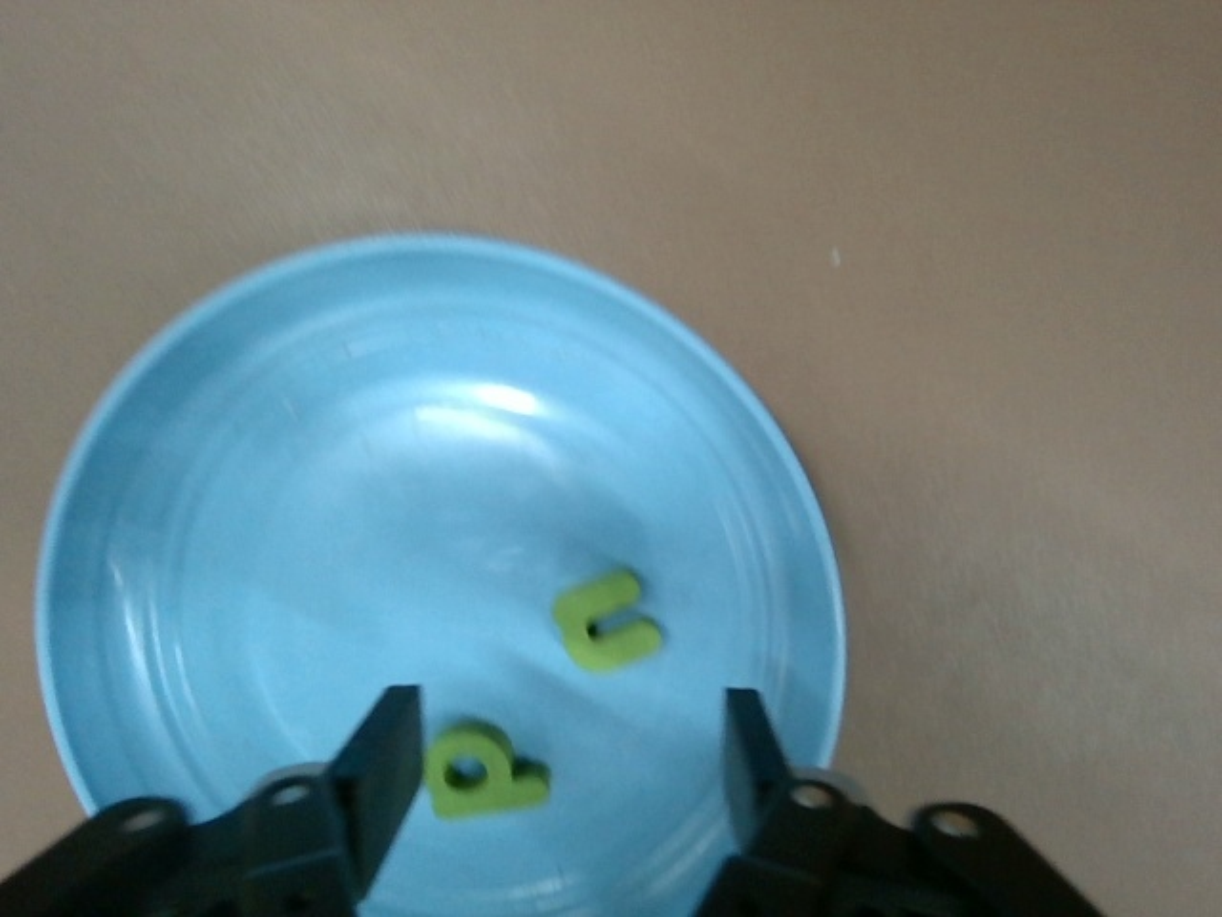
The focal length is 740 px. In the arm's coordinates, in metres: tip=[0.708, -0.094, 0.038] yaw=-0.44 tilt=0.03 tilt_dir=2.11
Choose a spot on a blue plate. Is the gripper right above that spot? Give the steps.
Blue plate: pixel (340, 488)
Going straight down, the gripper lands at: (582, 687)
Offset right in the image ≈ -0.062 m
Offset up in the image ≈ 0.055 m
Image right, in the arm's axes = (cos(yaw), sin(yaw)) = (cos(-0.44), sin(-0.44)) = (0.905, -0.426)
Image up, in the arm's axes = (-sin(yaw), cos(yaw)) = (0.426, 0.905)
Move = offset right · image right + offset up · image up = -0.062 · (0.905, -0.426) + 0.055 · (0.426, 0.905) = (-0.033, 0.076) m
New position = tip + move = (0.708, -0.094) + (-0.033, 0.076) = (0.675, -0.018) m
Length of the move = √((-0.033)² + 0.076²) = 0.083 m
Lined up (within 0.02 m)? 0.083 ≥ 0.02, so no
